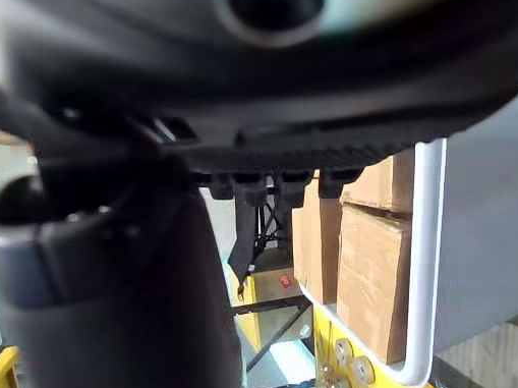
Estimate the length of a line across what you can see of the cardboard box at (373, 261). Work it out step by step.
Real span ≈ 20.7 cm
Opposite edges: (370, 350), (376, 213)
Apparent span = √((376 - 370)² + (350 - 213)²) = 137 px
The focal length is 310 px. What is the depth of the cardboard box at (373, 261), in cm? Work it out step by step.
Distance from the camera = focal length × real span / apparent span = 310 × 20.7 / 137 = 46.8 cm
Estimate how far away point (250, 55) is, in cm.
4.4
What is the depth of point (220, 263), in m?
0.077
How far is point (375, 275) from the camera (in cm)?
44.0
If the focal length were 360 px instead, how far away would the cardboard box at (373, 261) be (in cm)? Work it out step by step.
Distance from the camera = focal length × real span / apparent span = 360 × 20.7 / 137 = 54.4 cm
